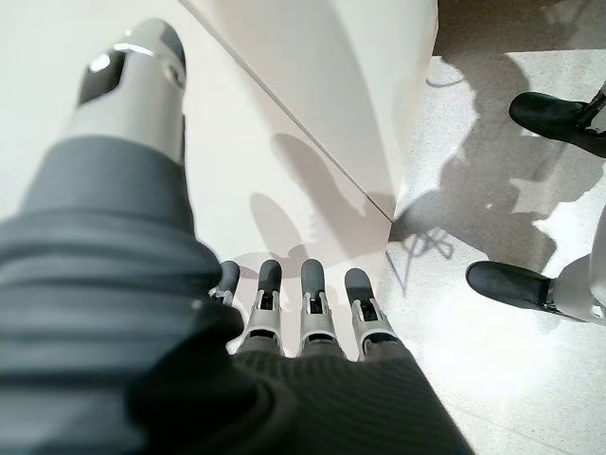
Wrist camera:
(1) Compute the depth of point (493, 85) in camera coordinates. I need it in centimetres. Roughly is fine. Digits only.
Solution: 62
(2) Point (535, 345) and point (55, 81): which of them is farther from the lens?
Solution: point (535, 345)
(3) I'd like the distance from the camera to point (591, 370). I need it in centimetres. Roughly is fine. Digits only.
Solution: 50
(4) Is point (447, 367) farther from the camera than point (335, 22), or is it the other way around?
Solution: point (447, 367)
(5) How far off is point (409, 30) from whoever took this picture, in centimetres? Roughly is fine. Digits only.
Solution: 44
